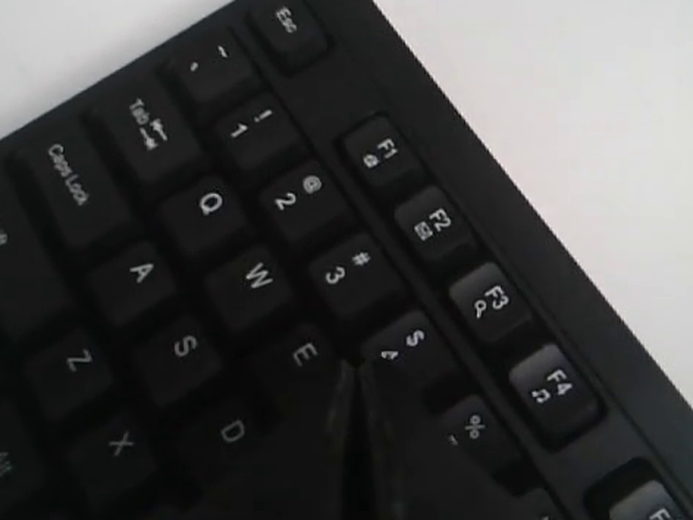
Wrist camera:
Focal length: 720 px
> i need the depth for the spot at pixel (450, 254)
(Unit: cm) Leave out the unit.
14.4
> Length of the straight line joining the spot at pixel (592, 467) and the spot at pixel (405, 163) in cm? Leave out the unit.
6.8
> Taking the spot at pixel (360, 432) as the reference, how far behind it is the spot at pixel (351, 241) in depth in cm? Leave out the unit.
4.6
> Tell me the distance between the camera and the spot at pixel (405, 163). (Unit: cm) Leave out the unit.
14.9
